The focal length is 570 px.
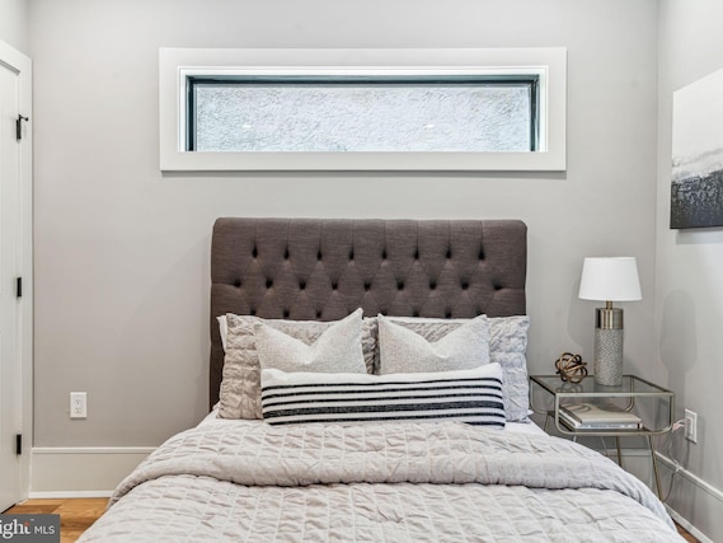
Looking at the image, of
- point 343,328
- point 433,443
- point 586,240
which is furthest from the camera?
point 586,240

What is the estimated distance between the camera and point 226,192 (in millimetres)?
2899

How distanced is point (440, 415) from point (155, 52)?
7.37 feet

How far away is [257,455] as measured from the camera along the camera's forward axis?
169cm

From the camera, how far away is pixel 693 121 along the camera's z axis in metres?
2.48

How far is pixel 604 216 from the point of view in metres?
2.86

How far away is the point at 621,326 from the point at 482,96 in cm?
136

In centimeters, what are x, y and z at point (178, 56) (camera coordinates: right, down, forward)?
(-91, -107, 287)

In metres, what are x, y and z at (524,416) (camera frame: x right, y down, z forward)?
(0.69, 0.61, 2.39)

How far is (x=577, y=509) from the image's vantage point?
144cm

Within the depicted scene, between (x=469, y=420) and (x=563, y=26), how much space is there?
2.03m

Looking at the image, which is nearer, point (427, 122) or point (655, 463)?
point (655, 463)

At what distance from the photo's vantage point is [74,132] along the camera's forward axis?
292 cm

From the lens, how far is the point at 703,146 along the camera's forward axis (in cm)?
239

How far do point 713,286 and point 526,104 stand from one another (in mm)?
1275

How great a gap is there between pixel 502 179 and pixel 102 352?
2.21 meters

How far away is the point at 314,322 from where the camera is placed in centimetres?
263

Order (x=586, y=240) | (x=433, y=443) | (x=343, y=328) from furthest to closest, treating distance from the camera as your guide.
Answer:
(x=586, y=240) > (x=343, y=328) > (x=433, y=443)

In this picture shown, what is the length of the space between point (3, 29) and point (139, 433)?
203 cm

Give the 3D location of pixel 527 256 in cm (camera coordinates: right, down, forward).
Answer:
(84, -8, 287)

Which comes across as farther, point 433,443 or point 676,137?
point 676,137

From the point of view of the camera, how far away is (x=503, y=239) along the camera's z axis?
107 inches

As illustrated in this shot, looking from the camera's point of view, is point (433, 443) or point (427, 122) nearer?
point (433, 443)
